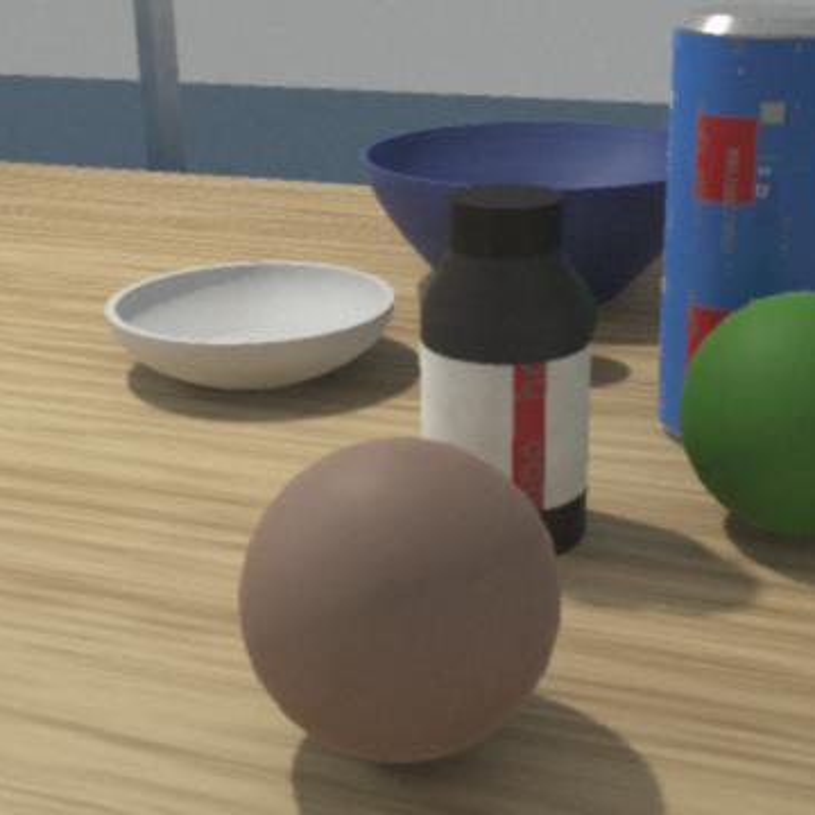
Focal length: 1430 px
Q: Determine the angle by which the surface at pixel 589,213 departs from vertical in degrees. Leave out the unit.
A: 21
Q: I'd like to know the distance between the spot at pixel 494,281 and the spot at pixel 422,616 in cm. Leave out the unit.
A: 12.2
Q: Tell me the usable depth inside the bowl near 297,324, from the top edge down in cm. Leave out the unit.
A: 2.3
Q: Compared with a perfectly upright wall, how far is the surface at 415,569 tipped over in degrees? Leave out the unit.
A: 39
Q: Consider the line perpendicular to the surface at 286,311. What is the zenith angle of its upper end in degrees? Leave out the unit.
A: 37
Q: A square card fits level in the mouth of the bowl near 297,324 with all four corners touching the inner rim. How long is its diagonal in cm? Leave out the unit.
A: 9.9
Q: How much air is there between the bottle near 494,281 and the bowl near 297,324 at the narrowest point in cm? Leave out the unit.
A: 9.1
